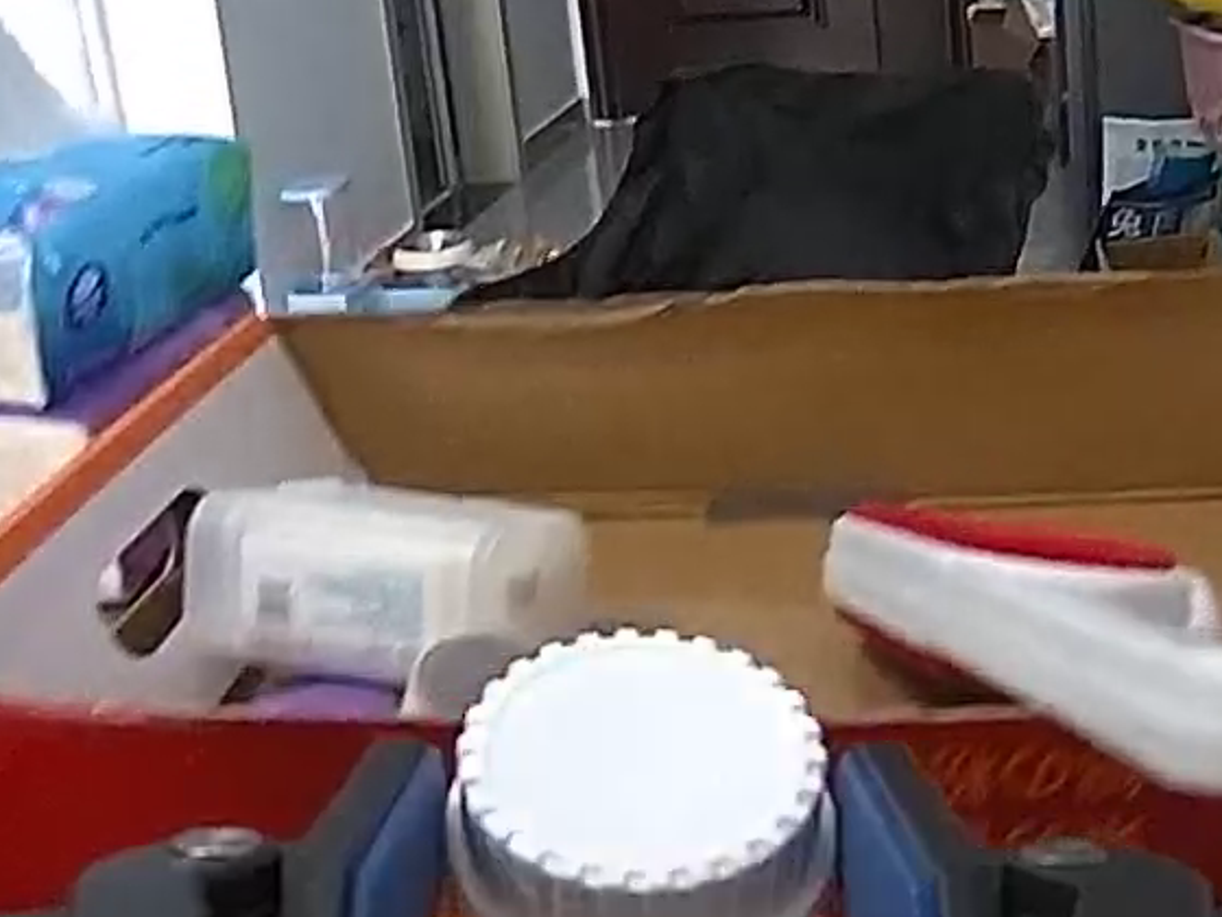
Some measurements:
**Question:** If the true camera distance of the white cap at column 638, row 784 were mistakenly recorded as the distance of the white bottle at column 376, row 577, would the recorded value for the white bottle at column 376, row 577 be too high or too low?
**Answer:** too low

**Question:** If a card slides sideways across the lens and the white bottle at column 376, row 577 is still visible after the white cap at column 638, row 784 is hidden, which side did the card come from, left or right?
**Answer:** right

**Question:** Would the white cap at column 638, row 784 have to move leftward in the image to sit directly above or below the white bottle at column 376, row 577?
**Answer:** yes

